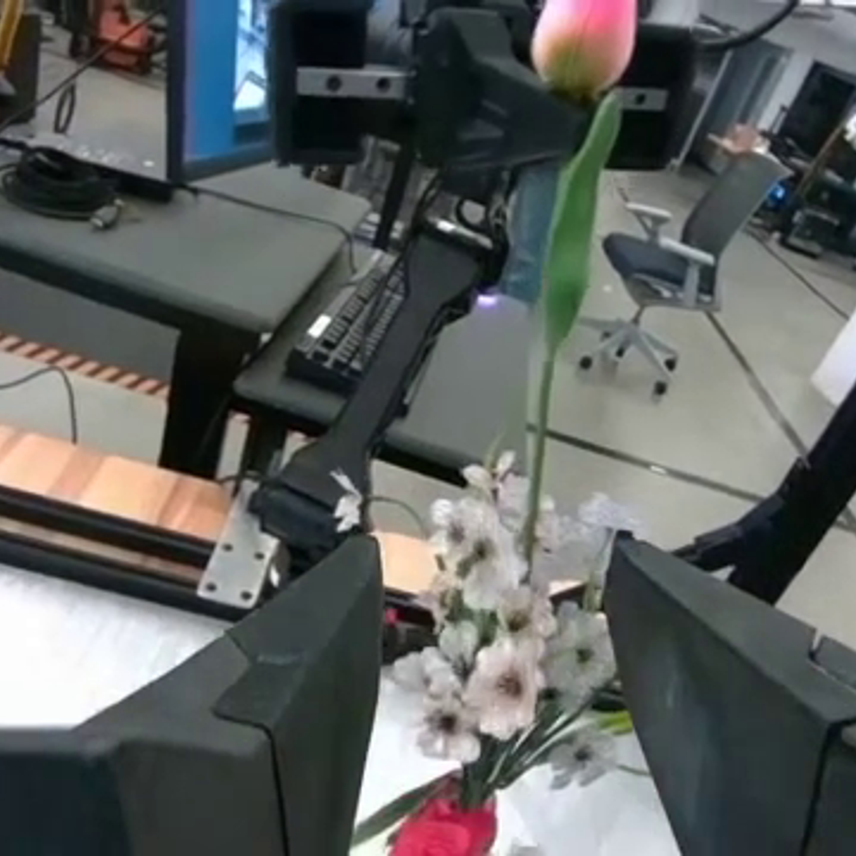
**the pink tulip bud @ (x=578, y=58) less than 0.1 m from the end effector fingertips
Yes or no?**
No

